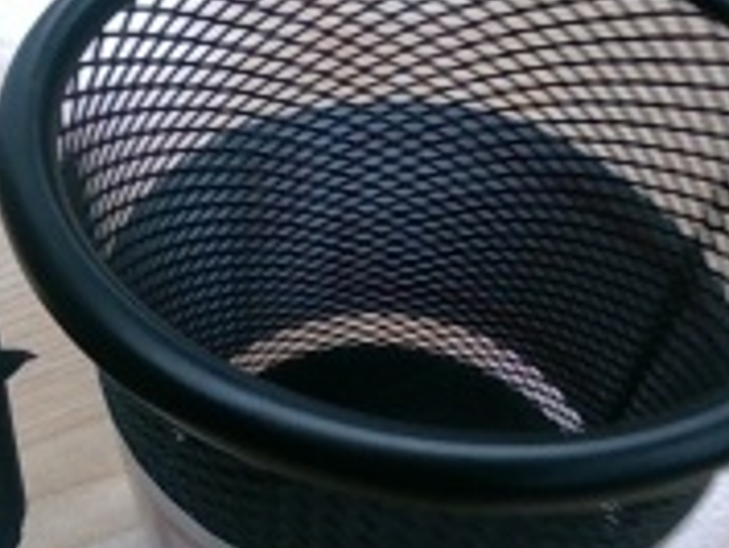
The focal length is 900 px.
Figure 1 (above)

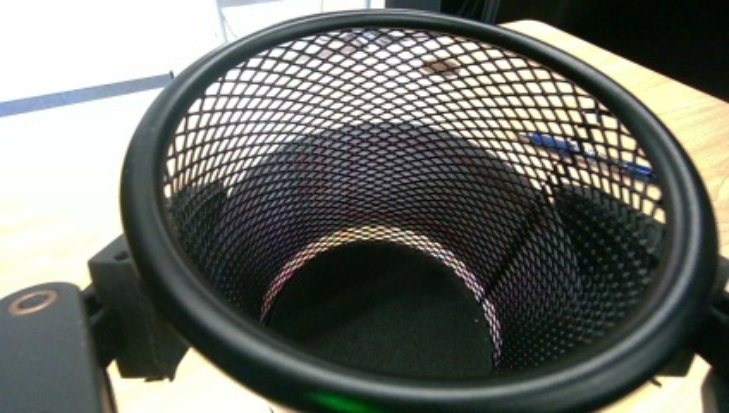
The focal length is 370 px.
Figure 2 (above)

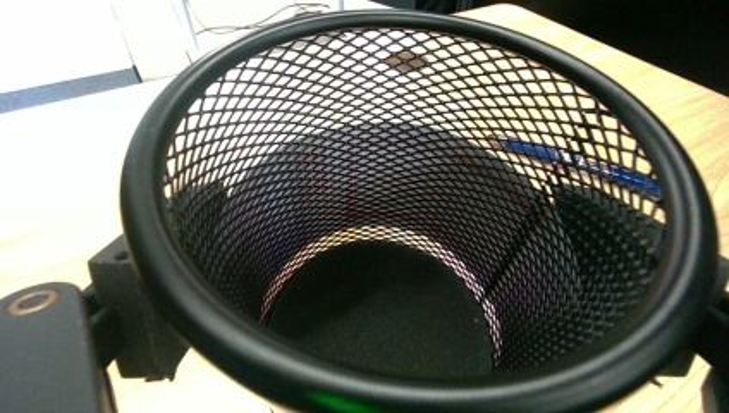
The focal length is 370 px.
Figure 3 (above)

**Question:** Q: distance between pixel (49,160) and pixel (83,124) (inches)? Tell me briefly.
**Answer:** I get 1.9 inches.

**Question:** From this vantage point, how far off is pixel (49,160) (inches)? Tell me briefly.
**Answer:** Roughly 11.2 inches.

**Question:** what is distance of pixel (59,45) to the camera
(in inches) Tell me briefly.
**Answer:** 52.6 inches or so.

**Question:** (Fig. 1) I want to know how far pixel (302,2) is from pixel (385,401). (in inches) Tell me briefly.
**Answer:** I'd say 3.0 inches.

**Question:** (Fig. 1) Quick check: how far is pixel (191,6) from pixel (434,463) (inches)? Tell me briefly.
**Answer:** Somewhere around 3.1 inches.

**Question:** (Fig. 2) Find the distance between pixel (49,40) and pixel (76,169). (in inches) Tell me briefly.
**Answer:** My estimate is 57.8 inches.

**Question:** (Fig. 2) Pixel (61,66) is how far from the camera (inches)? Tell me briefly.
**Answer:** Roughly 54.5 inches.

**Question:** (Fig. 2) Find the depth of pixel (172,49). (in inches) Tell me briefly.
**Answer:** Looks like 63.5 inches.

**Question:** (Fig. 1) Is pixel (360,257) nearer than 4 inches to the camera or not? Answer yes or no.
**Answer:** no

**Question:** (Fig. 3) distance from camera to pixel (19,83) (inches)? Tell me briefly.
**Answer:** About 52.4 inches.

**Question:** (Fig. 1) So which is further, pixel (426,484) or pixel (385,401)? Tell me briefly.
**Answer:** Pixel (385,401) lies farther out.

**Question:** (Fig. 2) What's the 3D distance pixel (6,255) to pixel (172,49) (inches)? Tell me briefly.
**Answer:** They're about 65.3 inches apart.

